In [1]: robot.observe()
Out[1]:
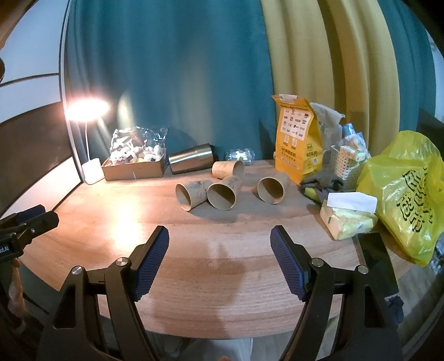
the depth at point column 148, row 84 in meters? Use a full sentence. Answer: Looking through the camera, point column 148, row 84 is about 0.516 m away.
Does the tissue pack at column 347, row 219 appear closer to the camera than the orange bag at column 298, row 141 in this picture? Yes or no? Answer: Yes.
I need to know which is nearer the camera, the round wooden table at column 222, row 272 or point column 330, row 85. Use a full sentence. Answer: Looking at the round wooden table at column 222, row 272 and point column 330, row 85, what sits nearer the lens is the round wooden table at column 222, row 272.
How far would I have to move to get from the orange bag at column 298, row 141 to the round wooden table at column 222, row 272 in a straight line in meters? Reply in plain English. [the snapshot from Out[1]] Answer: Straight-line distance, the orange bag at column 298, row 141 to the round wooden table at column 222, row 272: 0.386 m.
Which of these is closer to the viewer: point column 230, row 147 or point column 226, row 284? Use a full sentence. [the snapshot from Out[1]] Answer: Out of point column 230, row 147 and point column 226, row 284, closest to the camera is point column 226, row 284.
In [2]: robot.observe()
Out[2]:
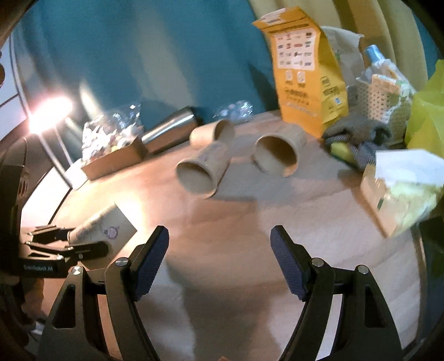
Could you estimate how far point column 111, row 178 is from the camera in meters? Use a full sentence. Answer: The depth at point column 111, row 178 is 0.447 m.
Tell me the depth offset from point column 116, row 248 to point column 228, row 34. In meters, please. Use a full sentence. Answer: The depth gap between point column 116, row 248 and the farther point column 228, row 34 is 0.161 m.
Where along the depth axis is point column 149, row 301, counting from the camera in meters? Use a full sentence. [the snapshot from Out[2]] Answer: Seen from the camera, point column 149, row 301 lies at a depth of 0.162 m.
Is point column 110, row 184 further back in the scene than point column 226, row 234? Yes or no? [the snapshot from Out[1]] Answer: Yes.
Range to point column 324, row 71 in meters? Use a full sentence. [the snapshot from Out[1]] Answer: The range from the camera to point column 324, row 71 is 0.452 m.
